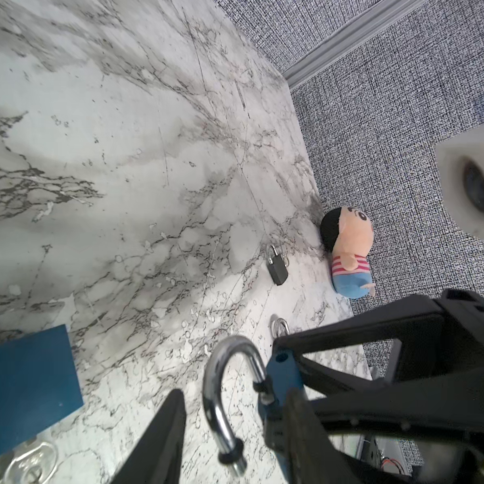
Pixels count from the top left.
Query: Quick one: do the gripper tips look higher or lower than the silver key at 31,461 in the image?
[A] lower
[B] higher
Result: B
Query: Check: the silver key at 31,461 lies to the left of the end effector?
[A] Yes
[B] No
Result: A
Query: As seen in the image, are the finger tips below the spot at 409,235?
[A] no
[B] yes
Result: B
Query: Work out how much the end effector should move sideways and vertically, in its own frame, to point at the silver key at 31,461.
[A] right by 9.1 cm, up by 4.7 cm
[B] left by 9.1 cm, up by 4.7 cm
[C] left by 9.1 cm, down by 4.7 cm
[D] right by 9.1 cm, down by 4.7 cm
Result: C
